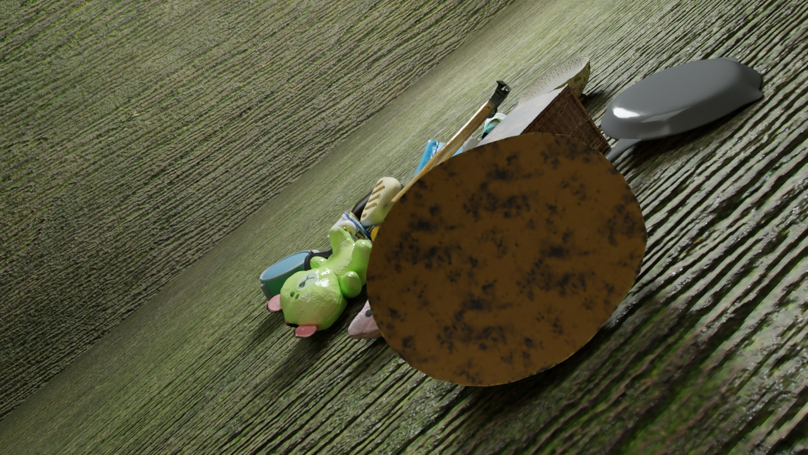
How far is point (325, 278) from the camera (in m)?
0.93
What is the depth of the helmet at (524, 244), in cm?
57.1
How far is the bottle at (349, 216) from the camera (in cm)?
135.8
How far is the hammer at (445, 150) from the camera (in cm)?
103.6
